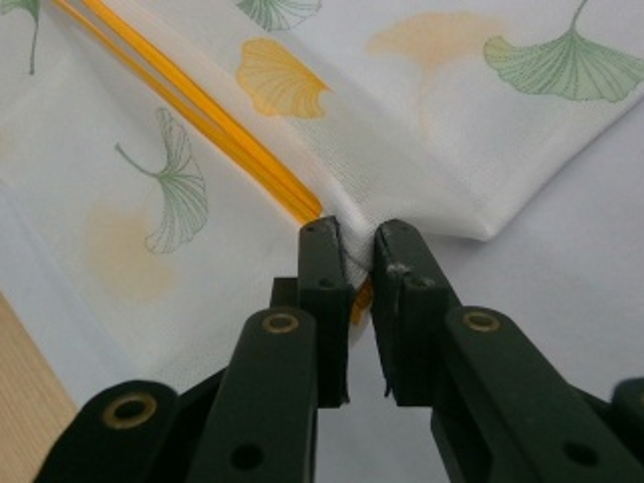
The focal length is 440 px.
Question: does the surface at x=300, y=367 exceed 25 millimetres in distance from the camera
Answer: Yes.

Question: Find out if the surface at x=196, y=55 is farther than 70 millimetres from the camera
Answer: Yes.

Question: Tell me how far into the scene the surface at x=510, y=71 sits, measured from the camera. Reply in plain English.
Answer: Along the camera's viewing axis, the surface at x=510, y=71 is 166 millimetres out.

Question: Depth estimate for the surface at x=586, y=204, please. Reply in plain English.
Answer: The distance between the lens and the surface at x=586, y=204 is 146 millimetres.

